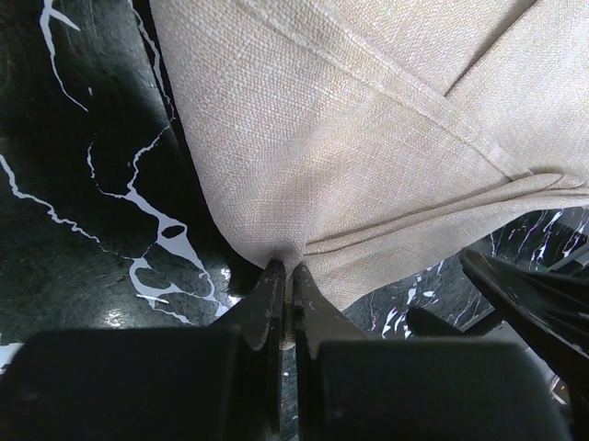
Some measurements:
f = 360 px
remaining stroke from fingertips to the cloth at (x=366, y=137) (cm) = 3.7
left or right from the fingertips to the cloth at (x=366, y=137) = right
